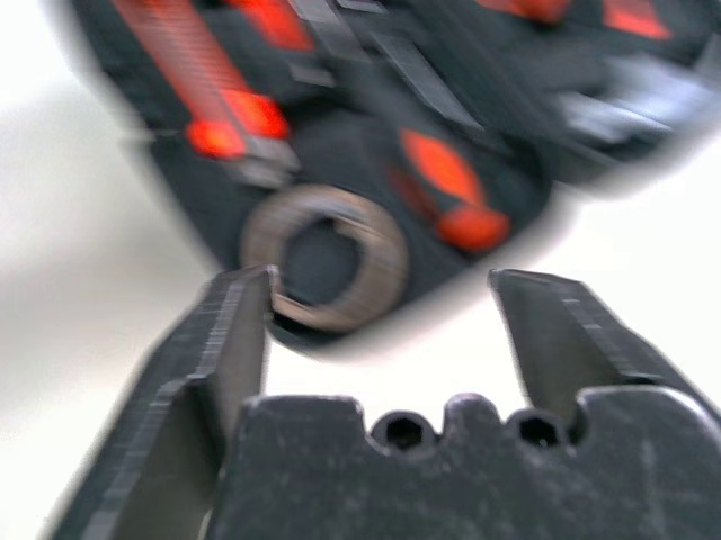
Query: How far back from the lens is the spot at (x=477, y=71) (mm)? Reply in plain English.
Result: In this image, the depth of the spot at (x=477, y=71) is roughly 191 mm.
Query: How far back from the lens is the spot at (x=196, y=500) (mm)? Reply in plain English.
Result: In this image, the depth of the spot at (x=196, y=500) is roughly 65 mm.
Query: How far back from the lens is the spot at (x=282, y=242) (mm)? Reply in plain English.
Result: In this image, the depth of the spot at (x=282, y=242) is roughly 165 mm.
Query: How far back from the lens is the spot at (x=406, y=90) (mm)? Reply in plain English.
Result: In this image, the depth of the spot at (x=406, y=90) is roughly 192 mm.
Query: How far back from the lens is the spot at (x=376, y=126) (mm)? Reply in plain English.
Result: In this image, the depth of the spot at (x=376, y=126) is roughly 185 mm.
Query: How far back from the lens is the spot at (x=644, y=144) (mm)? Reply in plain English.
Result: In this image, the depth of the spot at (x=644, y=144) is roughly 197 mm.
